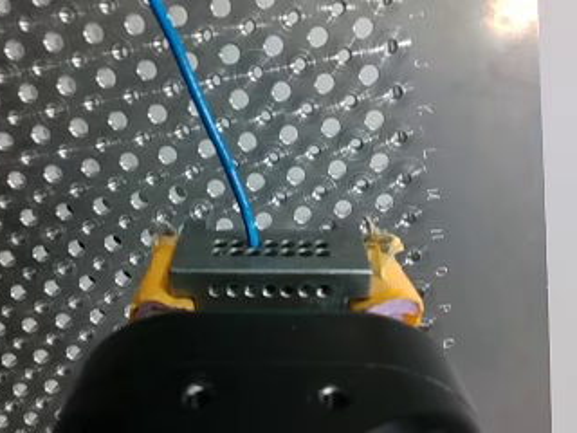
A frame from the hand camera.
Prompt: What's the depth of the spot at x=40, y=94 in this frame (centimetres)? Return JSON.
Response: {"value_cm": 26.0}

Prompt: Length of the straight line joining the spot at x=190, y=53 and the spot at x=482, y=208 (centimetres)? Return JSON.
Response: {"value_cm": 15.7}

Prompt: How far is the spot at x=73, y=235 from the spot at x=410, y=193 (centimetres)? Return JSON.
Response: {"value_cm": 17.3}

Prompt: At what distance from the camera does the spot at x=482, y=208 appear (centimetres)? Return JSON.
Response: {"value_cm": 26.6}

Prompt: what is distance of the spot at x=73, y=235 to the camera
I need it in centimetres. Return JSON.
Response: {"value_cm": 28.0}

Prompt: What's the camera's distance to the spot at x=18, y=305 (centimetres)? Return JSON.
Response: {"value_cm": 29.4}

